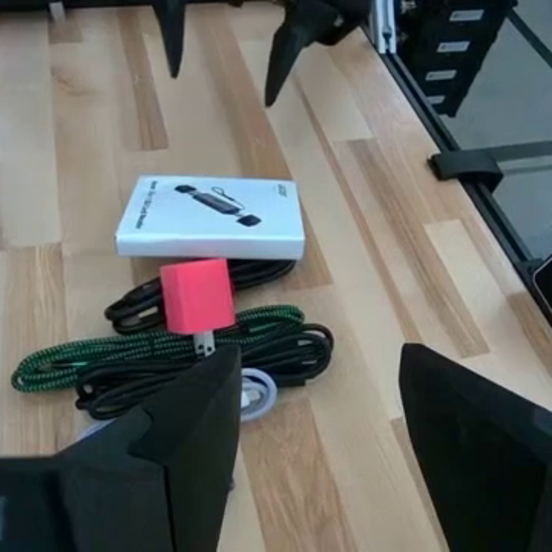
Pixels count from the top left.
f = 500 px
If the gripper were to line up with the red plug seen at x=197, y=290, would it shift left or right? left
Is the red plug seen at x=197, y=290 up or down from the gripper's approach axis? down
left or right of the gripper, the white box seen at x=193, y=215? left
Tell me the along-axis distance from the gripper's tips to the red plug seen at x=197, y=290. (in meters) approximately 0.157 m
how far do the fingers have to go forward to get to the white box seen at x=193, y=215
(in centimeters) approximately 22.2 cm
